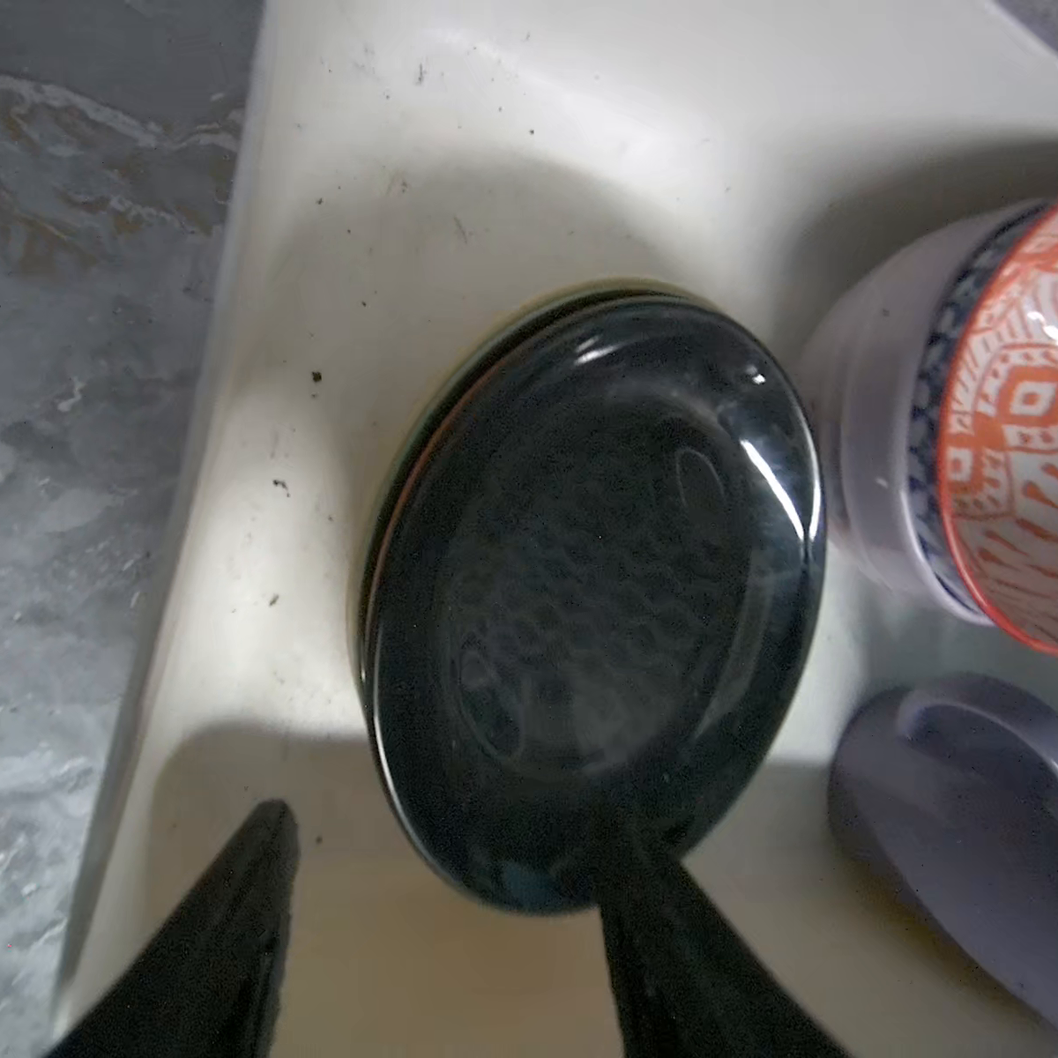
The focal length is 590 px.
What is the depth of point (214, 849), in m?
0.167
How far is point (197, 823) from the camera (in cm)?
16.5
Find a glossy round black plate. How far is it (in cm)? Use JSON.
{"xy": [589, 607], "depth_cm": 15.6}
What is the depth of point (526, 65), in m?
0.170
